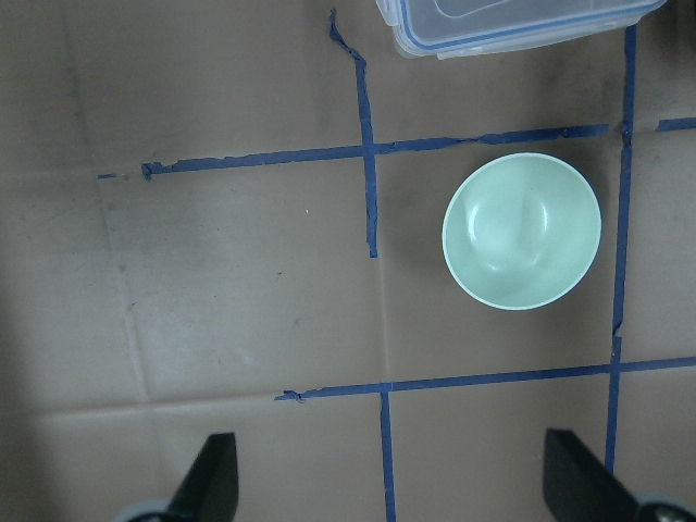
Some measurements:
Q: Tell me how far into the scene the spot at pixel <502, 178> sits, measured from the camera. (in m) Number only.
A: 0.458
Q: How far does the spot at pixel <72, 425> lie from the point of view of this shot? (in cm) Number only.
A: 51.9
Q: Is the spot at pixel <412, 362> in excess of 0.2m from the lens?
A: Yep
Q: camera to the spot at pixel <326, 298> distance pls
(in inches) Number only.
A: 19.4
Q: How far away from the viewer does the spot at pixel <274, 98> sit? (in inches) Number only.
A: 17.6
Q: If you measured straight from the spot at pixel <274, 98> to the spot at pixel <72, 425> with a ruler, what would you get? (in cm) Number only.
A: 39.3
